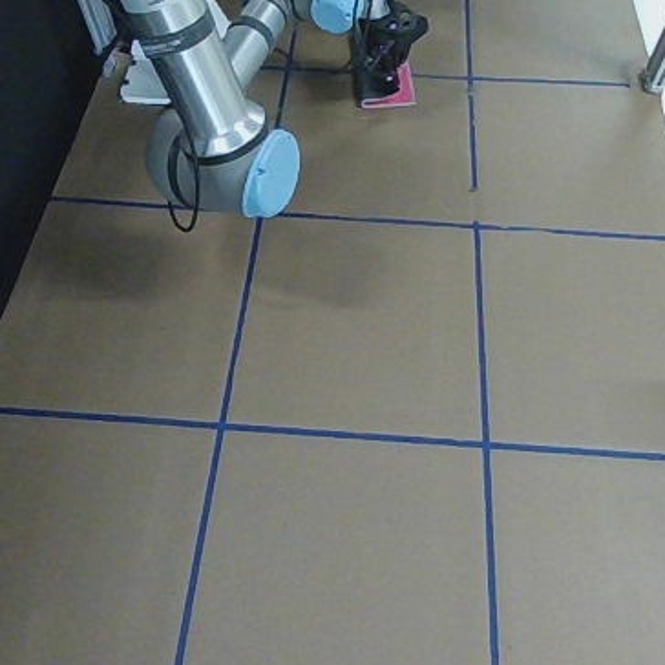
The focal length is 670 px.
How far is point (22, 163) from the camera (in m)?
1.354
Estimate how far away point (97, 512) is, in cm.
95.2
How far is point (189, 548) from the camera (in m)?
0.924
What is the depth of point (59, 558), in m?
0.916
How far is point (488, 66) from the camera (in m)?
1.483
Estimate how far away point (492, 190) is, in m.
1.283
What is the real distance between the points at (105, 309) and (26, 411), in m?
0.197
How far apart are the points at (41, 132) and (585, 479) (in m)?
1.225
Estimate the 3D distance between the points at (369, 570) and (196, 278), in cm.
54.3
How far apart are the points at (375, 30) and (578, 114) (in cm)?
47.5
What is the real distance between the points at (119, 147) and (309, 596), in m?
0.892
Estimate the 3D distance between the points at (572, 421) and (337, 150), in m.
0.662
